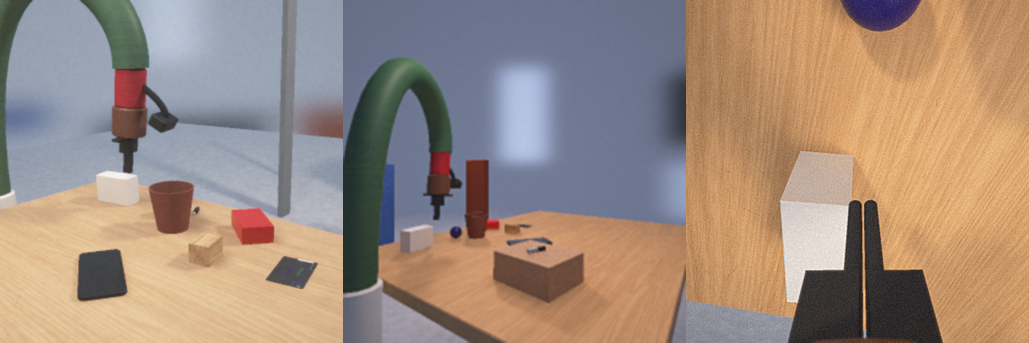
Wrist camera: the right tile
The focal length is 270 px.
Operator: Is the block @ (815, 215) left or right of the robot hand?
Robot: Left.
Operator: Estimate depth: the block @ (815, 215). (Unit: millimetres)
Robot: Approximately 153 mm.
